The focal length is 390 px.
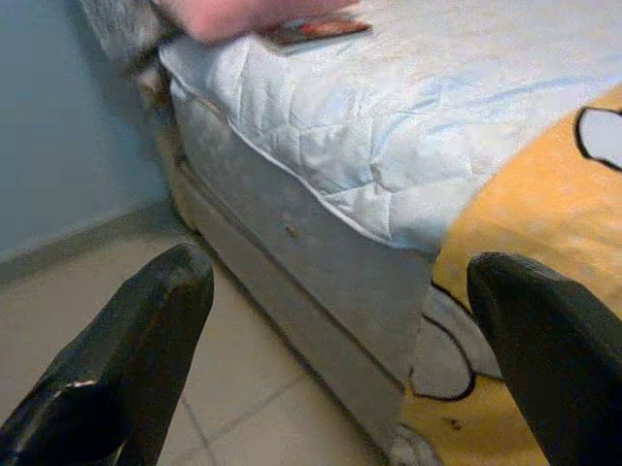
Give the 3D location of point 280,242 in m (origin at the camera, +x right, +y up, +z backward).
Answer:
(-0.044, -0.017, -0.593)

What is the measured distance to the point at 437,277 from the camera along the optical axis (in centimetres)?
33.3

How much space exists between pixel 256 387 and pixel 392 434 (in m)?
0.377

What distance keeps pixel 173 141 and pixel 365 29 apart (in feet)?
1.796

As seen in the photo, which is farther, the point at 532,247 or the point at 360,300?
the point at 360,300

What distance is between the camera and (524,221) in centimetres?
29.1

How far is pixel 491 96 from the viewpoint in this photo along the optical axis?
0.427 meters

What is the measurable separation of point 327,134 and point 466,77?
0.191 m

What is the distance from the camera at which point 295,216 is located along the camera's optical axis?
516mm

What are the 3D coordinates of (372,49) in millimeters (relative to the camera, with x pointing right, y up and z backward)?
(98, 284, -611)

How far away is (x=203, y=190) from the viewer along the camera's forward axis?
905mm

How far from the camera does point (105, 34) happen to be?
0.809m

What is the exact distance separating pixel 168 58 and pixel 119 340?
0.895 metres

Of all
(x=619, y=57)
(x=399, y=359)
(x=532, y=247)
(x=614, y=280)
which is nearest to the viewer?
(x=614, y=280)

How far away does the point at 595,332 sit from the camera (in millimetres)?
64

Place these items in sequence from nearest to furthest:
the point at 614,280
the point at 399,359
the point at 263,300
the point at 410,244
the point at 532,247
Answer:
the point at 614,280, the point at 532,247, the point at 410,244, the point at 399,359, the point at 263,300

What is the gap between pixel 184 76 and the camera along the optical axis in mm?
782

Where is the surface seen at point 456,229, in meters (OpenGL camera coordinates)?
(0.120, 0.001, -0.322)

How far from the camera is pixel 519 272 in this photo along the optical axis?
0.083 metres

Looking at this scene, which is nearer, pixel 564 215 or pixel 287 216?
pixel 564 215

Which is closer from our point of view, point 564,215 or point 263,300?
point 564,215

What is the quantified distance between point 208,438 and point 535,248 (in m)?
0.684

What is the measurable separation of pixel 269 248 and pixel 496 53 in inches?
17.25
